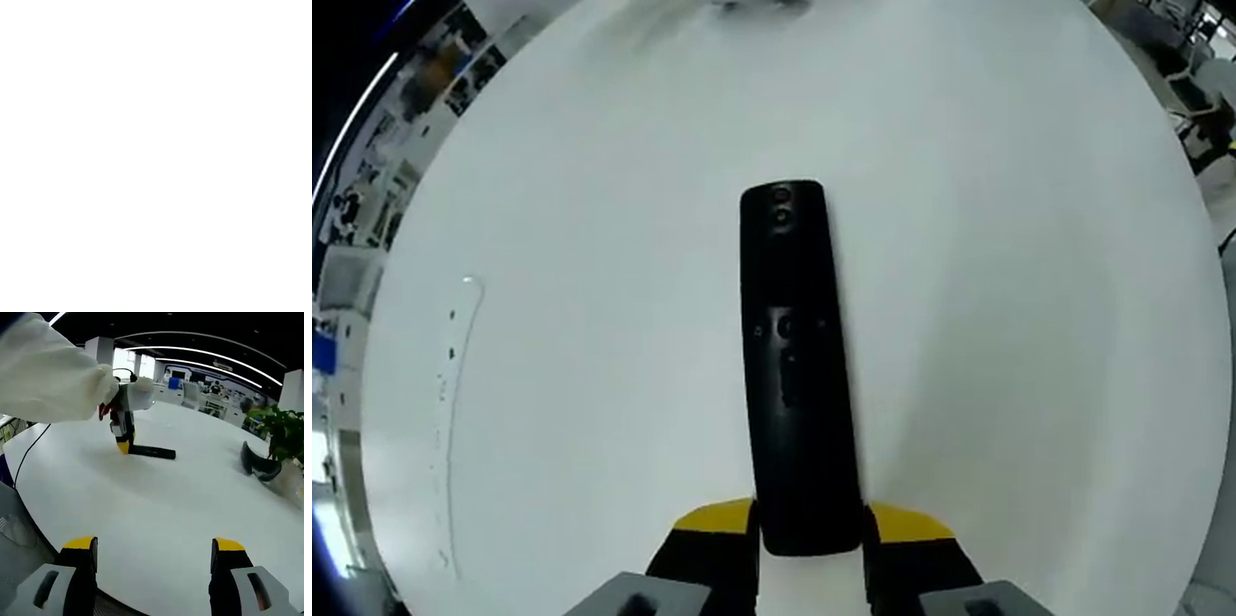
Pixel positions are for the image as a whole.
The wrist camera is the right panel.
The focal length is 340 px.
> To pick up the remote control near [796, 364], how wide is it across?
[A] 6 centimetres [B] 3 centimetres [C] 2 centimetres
[B]
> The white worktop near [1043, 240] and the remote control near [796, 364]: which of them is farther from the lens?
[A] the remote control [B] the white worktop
[B]
